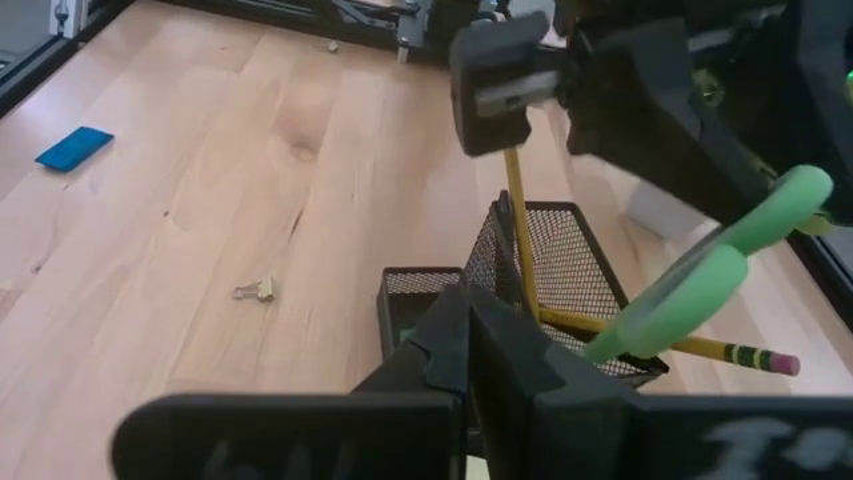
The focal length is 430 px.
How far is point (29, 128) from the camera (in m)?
0.322
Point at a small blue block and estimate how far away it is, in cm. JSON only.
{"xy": [84, 142], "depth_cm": 31.8}
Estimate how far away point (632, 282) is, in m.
0.354
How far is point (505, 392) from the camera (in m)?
0.072
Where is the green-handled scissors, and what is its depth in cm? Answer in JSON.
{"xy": [697, 286], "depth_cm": 11.8}
